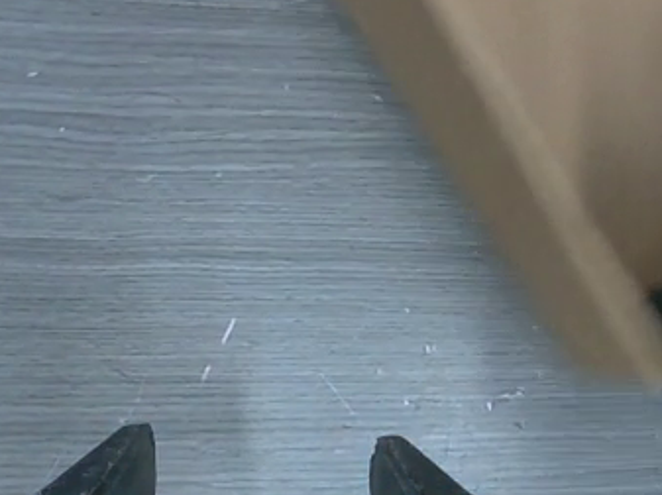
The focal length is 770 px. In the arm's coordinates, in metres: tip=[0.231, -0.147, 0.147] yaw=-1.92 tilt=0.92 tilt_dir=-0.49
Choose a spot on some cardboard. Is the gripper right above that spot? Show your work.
Cardboard: at (643, 63)
Spot straight below the gripper: (191, 406)
Offset right in the picture: about 0.182 m
Offset up in the picture: about 0.140 m
Picture right, in the arm's axes = (cos(yaw), sin(yaw)) = (cos(-1.92), sin(-1.92)) = (-0.342, -0.940)
Picture up, in the arm's axes = (-sin(yaw), cos(yaw)) = (0.940, -0.342)
Move = offset right * picture right + offset up * picture up = 0.182 * (-0.342, -0.940) + 0.140 * (0.940, -0.342) = (0.069, -0.219) m
New position = tip + move = (0.231, -0.147) + (0.069, -0.219) = (0.300, -0.366) m
Distance to move = sqrt(0.069^2 + (-0.219)^2) = 0.230 m
Lined up (within 0.02 m)? 0.230 >= 0.02, so no
